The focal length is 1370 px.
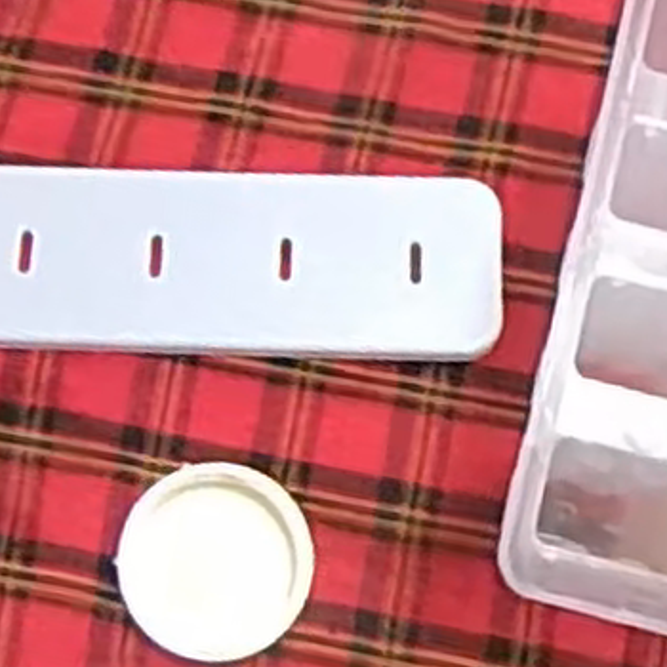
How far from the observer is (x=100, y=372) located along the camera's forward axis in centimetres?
35.4

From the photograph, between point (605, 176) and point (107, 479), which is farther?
point (107, 479)

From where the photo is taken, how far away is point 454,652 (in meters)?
0.35

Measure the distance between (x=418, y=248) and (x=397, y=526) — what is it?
7.3 centimetres

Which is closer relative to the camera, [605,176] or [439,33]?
[605,176]

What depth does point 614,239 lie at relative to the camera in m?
0.28

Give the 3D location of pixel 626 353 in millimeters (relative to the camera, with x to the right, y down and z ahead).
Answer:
(60, 4, 282)

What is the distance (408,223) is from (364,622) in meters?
0.10

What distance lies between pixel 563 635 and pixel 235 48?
180 mm

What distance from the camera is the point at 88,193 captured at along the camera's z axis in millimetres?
361

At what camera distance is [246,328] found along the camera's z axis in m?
0.36

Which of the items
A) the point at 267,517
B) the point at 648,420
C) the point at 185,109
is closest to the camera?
the point at 648,420

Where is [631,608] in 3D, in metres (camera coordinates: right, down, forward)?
(0.059, 0.055, 0.272)

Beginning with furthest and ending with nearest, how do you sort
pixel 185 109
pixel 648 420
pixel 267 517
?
pixel 185 109 → pixel 267 517 → pixel 648 420

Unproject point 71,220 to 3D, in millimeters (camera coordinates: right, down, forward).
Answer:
(-69, -30, 358)

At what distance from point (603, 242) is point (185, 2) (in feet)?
0.51

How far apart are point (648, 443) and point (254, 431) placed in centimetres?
11.3

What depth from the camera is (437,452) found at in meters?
0.36

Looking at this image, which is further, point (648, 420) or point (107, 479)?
point (107, 479)

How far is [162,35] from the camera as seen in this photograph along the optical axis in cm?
37.8

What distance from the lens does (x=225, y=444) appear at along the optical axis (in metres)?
0.35

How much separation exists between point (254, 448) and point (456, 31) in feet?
0.42

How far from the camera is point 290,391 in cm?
35.9
